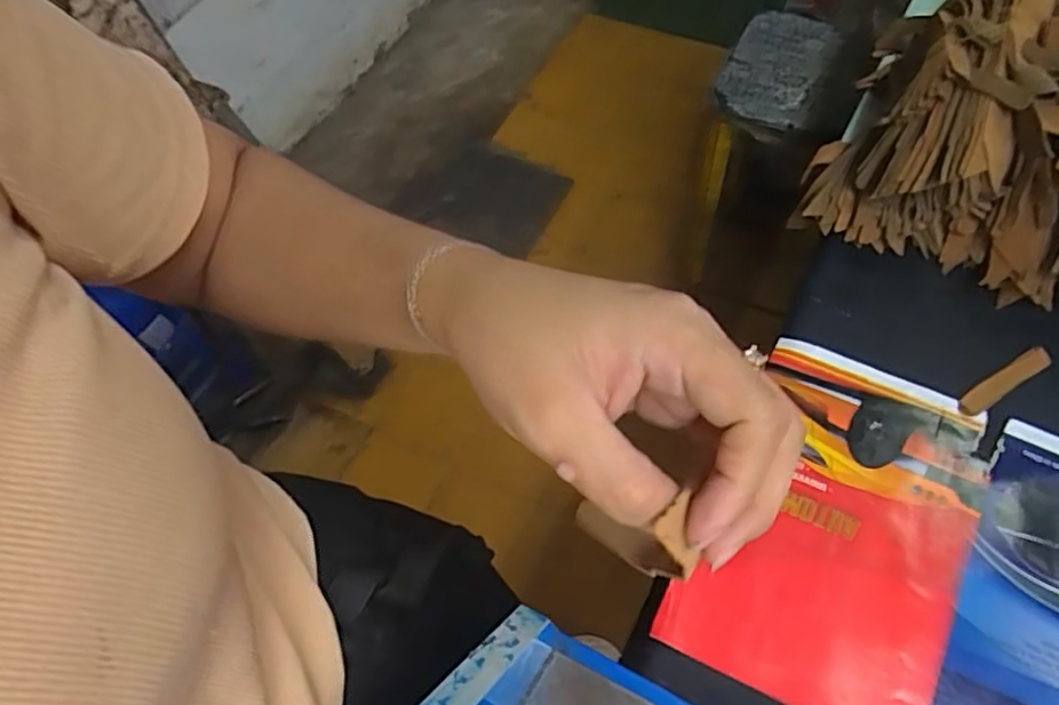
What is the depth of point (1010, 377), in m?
0.606
